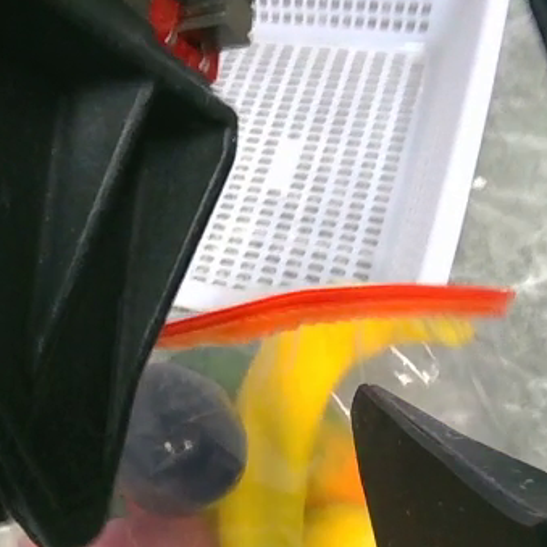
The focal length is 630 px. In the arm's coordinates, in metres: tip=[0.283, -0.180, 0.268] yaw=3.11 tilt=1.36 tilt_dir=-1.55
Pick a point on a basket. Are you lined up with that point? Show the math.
Basket: at (360, 87)
Going straight down, the gripper lands at: (169, 396)
Offset right in the image ~ 0.080 m
Offset up in the image ~ 0.352 m
Image right, in the arm's axes = (cos(yaw), sin(yaw)) = (cos(3.11), sin(3.11)) = (-1.000, 0.032)
Image up, in the arm's axes = (-sin(yaw), cos(yaw)) = (-0.032, -1.000)
Move = offset right * image right + offset up * image up = 0.080 * (-1.000, 0.032) + 0.352 * (-0.032, -1.000) = (-0.091, -0.349) m
New position = tip + move = (0.283, -0.180) + (-0.091, -0.349) = (0.192, -0.529) m
Distance to move = sqrt((-0.091)**2 + (-0.349)**2) = 0.361 m
Lined up (within 0.02 m)? 0.361 >= 0.02, so no
